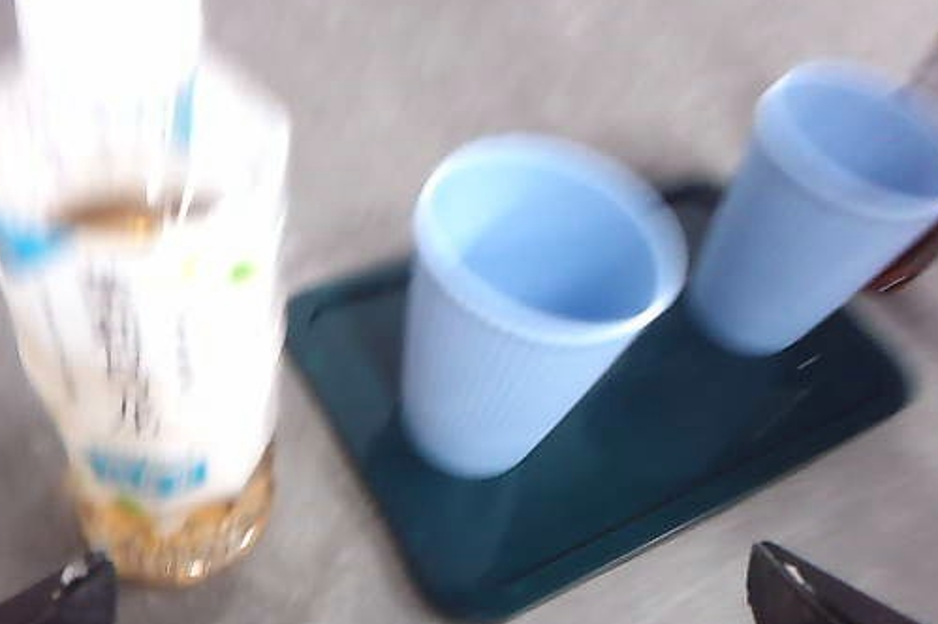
> In the image, going from the dark tray @ (687,427) to the blue cup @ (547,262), is the direction up or down?
up
> is the oolong bottle farther from the camera than the blue cup or closer? one word please
closer
> Which way, left or right, should the blue cup be dragged across the image to reach the oolong bottle?
left
> Is the gripper on the left-hand side of the dark tray @ (687,427)? Reply YES or NO.
YES
